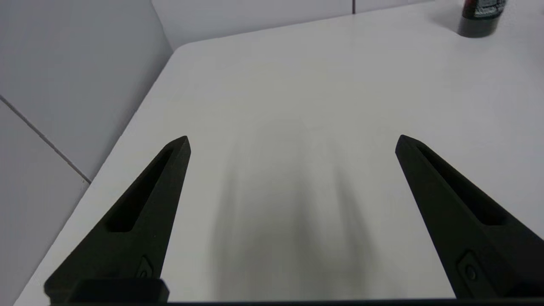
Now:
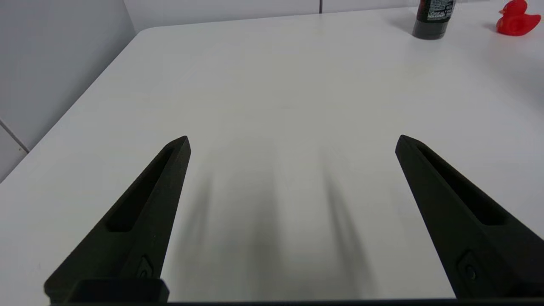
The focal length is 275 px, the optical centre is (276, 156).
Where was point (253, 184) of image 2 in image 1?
[292, 216]
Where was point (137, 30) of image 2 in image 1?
[173, 48]
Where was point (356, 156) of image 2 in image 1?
[397, 184]
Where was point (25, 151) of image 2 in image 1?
[88, 182]
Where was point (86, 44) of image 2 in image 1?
[130, 71]
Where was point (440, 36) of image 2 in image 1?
[489, 33]
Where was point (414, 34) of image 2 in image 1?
[459, 32]
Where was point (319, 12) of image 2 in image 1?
[353, 13]
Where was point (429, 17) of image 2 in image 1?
[477, 13]
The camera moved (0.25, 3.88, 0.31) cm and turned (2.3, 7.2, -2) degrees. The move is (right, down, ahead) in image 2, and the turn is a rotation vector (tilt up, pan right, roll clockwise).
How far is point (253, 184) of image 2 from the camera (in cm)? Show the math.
Same point in image 1: (292, 216)
Lens distortion: small
Without the rotation = (292, 216) rotated by (-2.3, -7.2, 2) degrees = (255, 228)
Disparity in y = 228 - 184 = 44 px
Pixels from centre = 228 - 156 = 72 px
Depth = (focal length × move down - pixels from centre × move ahead) / disparity = (275 × 3.88 - 72 × 0.31) / 44 = (1067 - 22.32) / 44 = 1044.68 / 44 = 23.7 cm
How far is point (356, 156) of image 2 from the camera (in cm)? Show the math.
Same point in image 1: (397, 184)
Lens distortion: small
Without the rotation = (397, 184) rotated by (-2.3, -7.2, 2) degrees = (357, 197)
Disparity in y = 197 - 156 = 41 px
Pixels from centre = 197 - 156 = 41 px
Depth = (focal length × move down - pixels from centre × move ahead) / disparity = (275 × 3.88 - 41 × 0.31) / 41 = (1067 - 12.71) / 41 = 1054.29 / 41 = 25.7 cm
